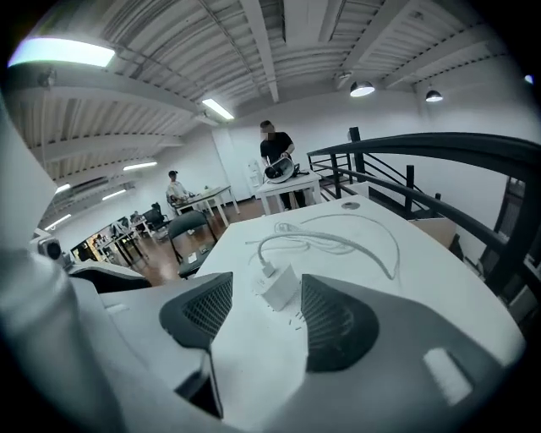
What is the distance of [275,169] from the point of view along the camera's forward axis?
123.4 cm

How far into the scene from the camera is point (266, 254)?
12.66 inches

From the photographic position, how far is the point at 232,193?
3.00m

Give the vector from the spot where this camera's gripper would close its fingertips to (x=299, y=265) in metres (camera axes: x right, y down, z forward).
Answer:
(0.071, 0.059, 0.144)

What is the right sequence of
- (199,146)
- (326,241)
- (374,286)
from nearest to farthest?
(374,286) → (326,241) → (199,146)

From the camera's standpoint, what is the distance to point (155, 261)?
210.6cm

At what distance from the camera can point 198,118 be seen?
226.3cm

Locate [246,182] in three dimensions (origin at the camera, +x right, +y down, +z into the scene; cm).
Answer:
(-69.5, -93.7, 383.0)

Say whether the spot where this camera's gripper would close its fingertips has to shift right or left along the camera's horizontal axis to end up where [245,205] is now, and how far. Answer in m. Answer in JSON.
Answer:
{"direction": "left", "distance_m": 0.675}

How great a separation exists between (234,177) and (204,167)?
43.09 inches

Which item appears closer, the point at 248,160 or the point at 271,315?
the point at 271,315

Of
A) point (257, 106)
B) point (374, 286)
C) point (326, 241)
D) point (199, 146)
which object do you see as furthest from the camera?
point (199, 146)

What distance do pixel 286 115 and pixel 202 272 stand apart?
3.87m

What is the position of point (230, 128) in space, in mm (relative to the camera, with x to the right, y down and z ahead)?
(-1128, -2447, 3253)

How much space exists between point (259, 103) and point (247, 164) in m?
1.77

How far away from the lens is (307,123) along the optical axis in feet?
9.55

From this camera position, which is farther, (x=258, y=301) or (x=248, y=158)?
(x=248, y=158)

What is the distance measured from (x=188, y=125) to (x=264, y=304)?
453.2 cm

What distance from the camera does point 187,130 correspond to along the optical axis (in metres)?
3.23

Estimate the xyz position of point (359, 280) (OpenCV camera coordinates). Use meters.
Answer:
(0.155, 0.116, 0.176)

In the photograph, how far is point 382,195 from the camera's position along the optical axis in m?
2.41

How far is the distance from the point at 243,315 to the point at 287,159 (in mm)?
1368

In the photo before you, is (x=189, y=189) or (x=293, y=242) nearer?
(x=293, y=242)

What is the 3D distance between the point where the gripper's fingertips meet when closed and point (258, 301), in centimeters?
14.3

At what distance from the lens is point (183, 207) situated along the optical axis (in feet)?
7.87

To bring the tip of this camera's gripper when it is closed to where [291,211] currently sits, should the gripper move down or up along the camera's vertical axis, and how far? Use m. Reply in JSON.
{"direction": "up", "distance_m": 0.056}

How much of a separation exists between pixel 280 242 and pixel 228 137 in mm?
3956
